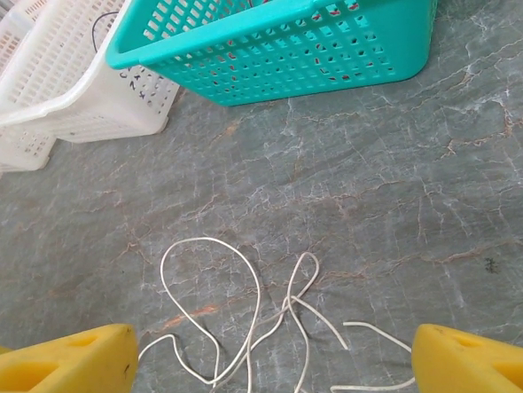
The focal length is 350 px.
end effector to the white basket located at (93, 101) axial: 248 mm
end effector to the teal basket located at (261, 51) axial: 180 mm
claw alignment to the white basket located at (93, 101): 160 mm to the left, 25 mm up
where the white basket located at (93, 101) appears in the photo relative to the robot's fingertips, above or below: above
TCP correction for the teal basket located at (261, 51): 8 mm to the left, 67 mm up
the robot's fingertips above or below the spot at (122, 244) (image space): below
